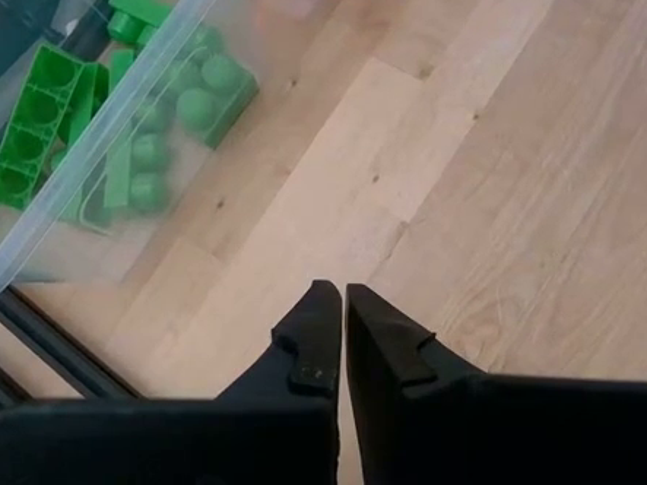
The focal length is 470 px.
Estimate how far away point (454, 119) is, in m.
0.344
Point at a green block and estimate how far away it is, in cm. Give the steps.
Pixel: (46, 97)
Endpoints: (5, 203), (62, 51)
Apparent size = sqrt((62 - 5)**2 + (203 - 51)**2) = 162 px
Real size ~ 12.9 cm
Distance from the camera = focal length * real size / apparent size = 470 * 12.9 / 162 = 37.4 cm
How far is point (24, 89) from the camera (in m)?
0.350
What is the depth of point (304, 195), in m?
0.356
